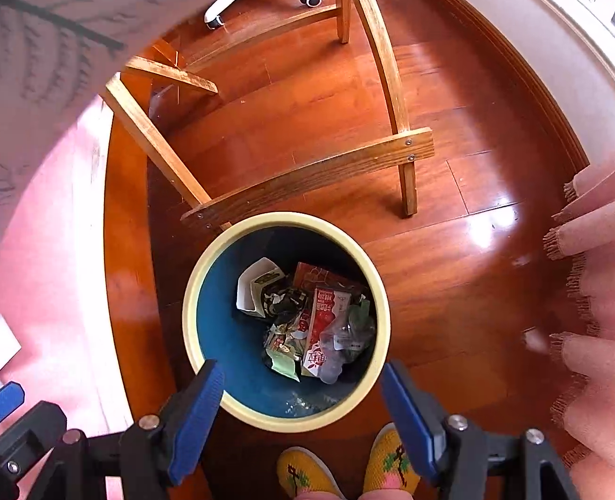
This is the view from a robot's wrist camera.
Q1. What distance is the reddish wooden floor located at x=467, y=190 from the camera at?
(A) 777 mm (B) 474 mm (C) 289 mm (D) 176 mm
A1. B

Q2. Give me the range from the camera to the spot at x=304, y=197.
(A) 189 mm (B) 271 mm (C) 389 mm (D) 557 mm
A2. D

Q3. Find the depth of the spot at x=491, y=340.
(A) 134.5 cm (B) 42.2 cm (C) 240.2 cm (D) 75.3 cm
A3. B

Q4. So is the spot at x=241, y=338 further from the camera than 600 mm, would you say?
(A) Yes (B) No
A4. B

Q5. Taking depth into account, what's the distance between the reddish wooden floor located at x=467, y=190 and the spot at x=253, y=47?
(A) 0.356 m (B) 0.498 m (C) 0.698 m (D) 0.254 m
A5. C

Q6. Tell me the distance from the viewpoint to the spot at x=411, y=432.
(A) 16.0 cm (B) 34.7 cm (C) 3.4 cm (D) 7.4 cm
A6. D

